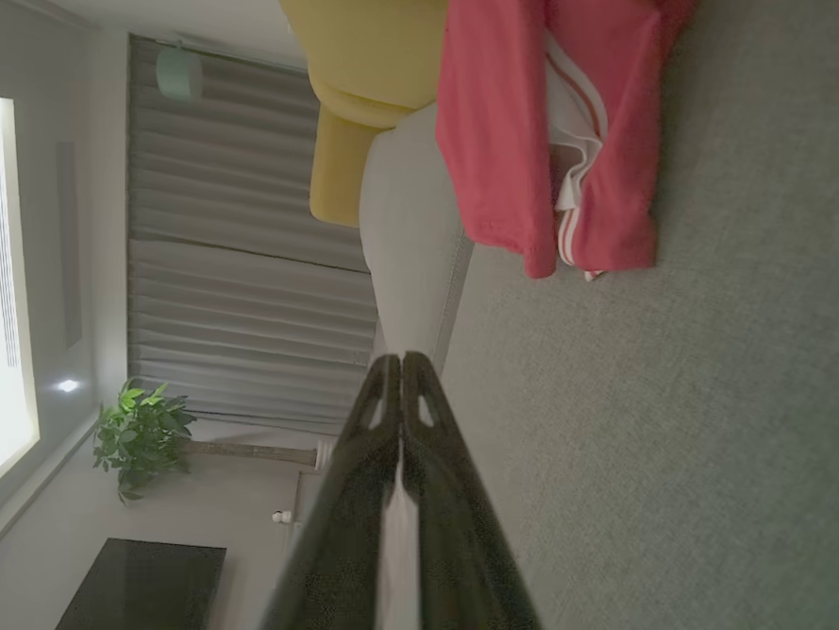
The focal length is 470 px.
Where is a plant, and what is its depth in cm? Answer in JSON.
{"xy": [142, 432], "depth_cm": 341.2}
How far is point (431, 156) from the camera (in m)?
0.785
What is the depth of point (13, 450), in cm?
296.8
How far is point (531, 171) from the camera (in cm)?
21.6
